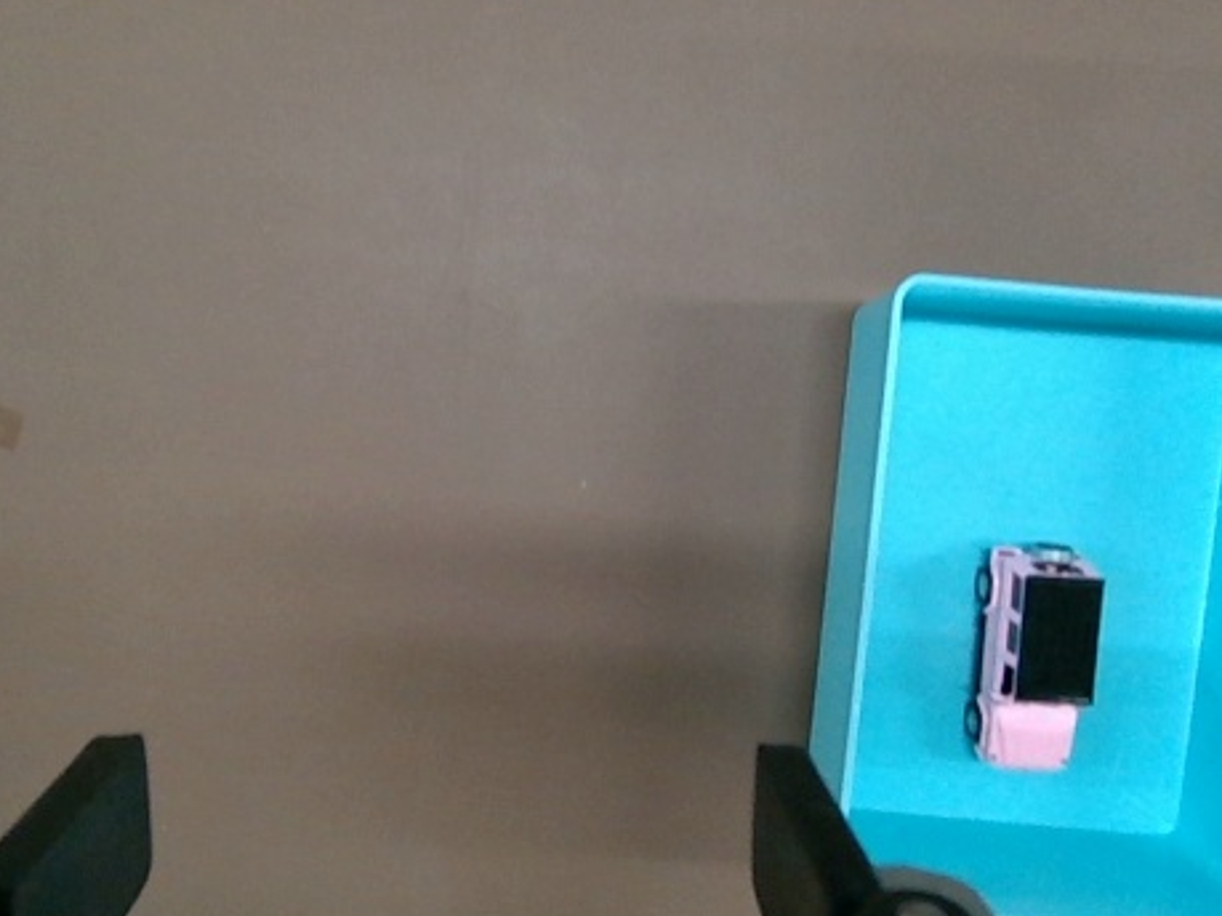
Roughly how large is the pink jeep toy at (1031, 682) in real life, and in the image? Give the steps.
True span ≈ 12.6 cm
Edges: (1024, 769), (1043, 543)
Span in pixels = √((1043 - 1024)² + (769 - 543)²) = 227 px
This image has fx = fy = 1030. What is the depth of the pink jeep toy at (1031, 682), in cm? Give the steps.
Depth = focal length × true span / span in pixels = 1030 × 12.6 / 227 = 57.2 cm
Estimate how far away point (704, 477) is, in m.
0.606
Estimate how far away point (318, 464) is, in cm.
61.4
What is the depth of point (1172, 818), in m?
0.606
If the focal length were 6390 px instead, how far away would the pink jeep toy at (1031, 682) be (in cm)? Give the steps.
Depth = focal length × true span / span in pixels = 6390 × 12.6 / 227 = 354.7 cm
